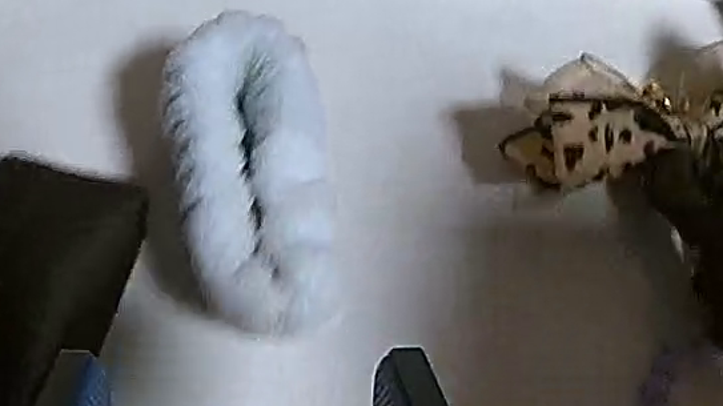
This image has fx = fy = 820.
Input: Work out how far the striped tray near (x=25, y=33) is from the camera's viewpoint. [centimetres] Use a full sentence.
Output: The distance from the camera to the striped tray near (x=25, y=33) is 26.2 centimetres.
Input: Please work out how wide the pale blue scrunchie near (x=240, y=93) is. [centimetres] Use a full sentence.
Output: The pale blue scrunchie near (x=240, y=93) measures 3.8 centimetres across.
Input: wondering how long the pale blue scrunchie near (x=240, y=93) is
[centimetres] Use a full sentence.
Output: Physically, the pale blue scrunchie near (x=240, y=93) is about 8.4 centimetres in length.
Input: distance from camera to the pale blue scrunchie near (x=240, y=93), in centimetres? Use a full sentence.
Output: In camera coordinates, the pale blue scrunchie near (x=240, y=93) has a depth of 20.9 centimetres.
